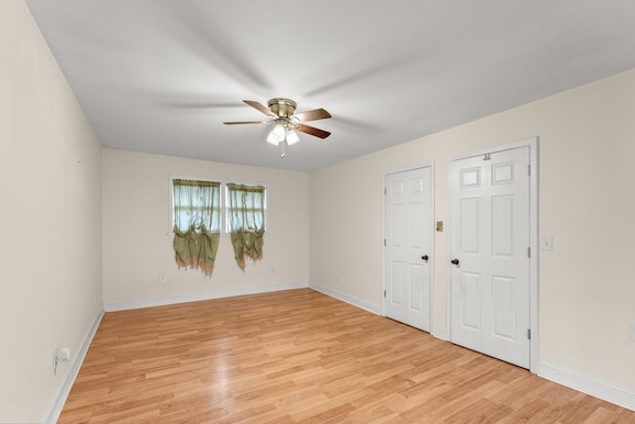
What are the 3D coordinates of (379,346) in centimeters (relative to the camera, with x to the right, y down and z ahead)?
(72, 154, 330)

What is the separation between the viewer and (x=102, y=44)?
1945 mm

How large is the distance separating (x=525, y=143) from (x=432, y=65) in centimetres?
141

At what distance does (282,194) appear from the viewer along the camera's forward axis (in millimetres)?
6136

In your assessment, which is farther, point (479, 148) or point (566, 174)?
point (479, 148)

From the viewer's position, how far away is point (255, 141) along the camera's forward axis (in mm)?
4063

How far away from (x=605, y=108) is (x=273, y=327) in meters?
4.10

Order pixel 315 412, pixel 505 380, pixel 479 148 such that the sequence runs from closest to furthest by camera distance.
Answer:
pixel 315 412
pixel 505 380
pixel 479 148

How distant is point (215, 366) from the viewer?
2.86 metres

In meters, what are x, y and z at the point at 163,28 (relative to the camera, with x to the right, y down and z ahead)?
(-0.91, -1.09, 1.75)

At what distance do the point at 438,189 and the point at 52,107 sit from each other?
3.74 metres

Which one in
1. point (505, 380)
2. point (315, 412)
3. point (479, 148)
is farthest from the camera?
point (479, 148)

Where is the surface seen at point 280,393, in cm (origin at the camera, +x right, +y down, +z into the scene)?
(-29, 148, 237)

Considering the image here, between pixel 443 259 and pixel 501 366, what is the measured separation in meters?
1.22

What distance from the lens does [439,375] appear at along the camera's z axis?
2.66m

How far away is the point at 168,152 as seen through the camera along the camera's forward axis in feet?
15.7

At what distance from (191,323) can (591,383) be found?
4.36 meters

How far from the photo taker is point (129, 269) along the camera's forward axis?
475cm

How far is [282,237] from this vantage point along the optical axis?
20.0ft

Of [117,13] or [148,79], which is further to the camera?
[148,79]

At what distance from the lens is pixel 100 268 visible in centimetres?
435

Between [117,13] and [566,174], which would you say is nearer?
[117,13]

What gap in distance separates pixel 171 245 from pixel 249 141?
2432mm
